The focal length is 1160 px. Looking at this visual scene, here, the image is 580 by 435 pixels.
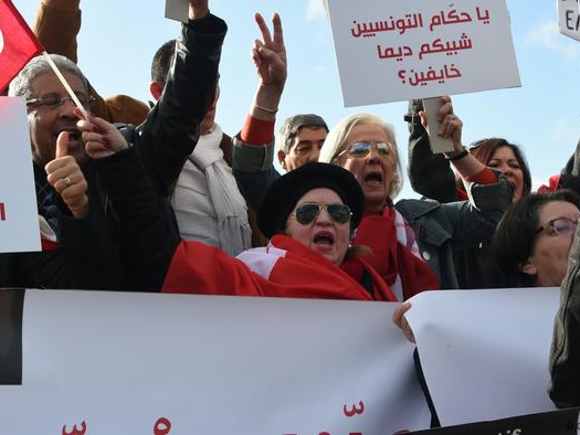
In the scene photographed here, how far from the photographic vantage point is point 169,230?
147 inches

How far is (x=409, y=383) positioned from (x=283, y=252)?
651mm

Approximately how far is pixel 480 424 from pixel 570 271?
533 mm

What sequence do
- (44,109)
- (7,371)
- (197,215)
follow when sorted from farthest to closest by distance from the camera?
(197,215)
(44,109)
(7,371)

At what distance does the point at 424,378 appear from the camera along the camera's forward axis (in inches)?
142

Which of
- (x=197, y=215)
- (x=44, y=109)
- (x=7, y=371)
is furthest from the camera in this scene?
(x=197, y=215)

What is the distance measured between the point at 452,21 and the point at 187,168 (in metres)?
1.24

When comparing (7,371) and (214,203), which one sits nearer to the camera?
(7,371)

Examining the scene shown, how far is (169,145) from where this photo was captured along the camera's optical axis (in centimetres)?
408

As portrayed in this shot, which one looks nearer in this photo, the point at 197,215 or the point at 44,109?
the point at 44,109

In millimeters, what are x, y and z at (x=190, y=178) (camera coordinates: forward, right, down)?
(4832, -412, -162)

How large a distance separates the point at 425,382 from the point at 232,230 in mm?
1389

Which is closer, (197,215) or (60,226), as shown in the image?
(60,226)

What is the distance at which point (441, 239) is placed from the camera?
475cm

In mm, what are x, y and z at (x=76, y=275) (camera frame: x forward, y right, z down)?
(3588, -654, 178)

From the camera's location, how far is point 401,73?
14.8 ft

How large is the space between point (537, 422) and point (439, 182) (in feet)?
6.71

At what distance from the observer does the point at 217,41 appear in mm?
4047

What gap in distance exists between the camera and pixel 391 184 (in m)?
4.99

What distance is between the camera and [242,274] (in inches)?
150

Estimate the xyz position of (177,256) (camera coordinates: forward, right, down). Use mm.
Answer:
(3747, -362, 126)

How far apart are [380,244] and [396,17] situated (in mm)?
901

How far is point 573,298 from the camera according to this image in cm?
321
